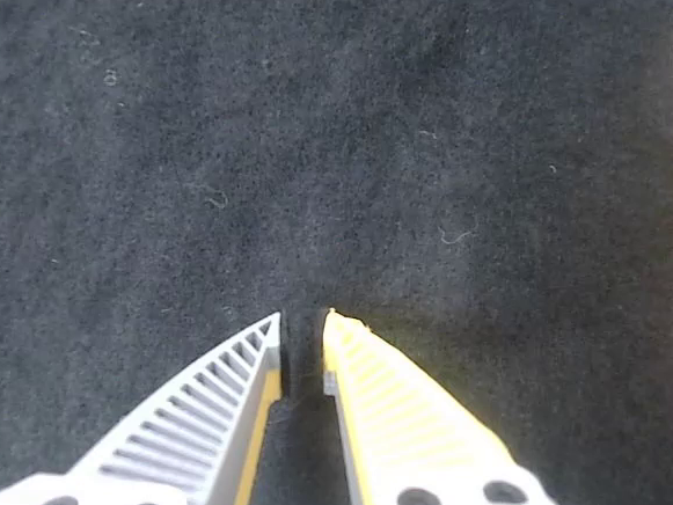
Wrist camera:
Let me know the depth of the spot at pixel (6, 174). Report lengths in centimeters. 14.5 cm
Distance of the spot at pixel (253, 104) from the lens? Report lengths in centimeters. 14.7 cm
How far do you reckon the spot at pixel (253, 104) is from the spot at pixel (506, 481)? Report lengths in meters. 0.112 m
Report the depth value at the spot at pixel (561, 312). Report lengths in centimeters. 14.1 cm
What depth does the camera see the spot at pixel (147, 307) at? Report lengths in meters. 0.141 m
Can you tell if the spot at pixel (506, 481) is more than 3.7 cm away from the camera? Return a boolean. True
